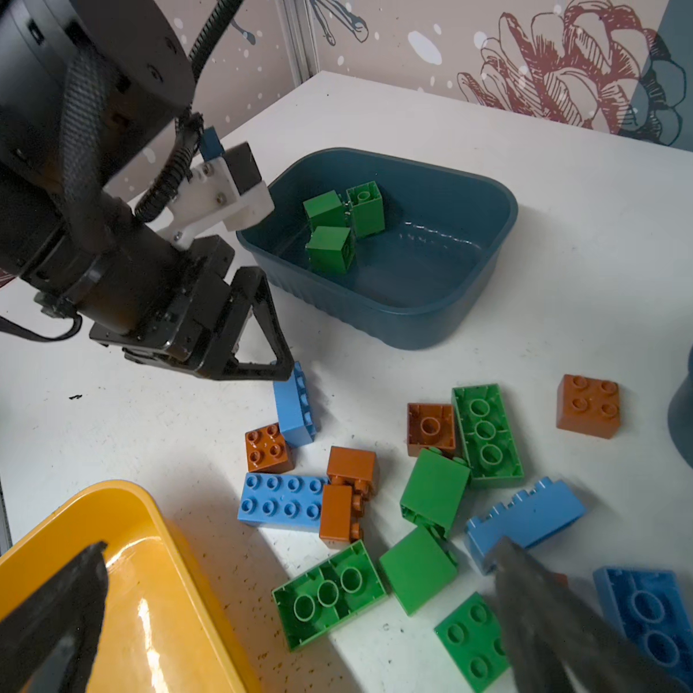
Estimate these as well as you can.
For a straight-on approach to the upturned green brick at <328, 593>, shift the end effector 18 mm to the right and 153 mm down.
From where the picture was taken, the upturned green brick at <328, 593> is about 241 mm away.
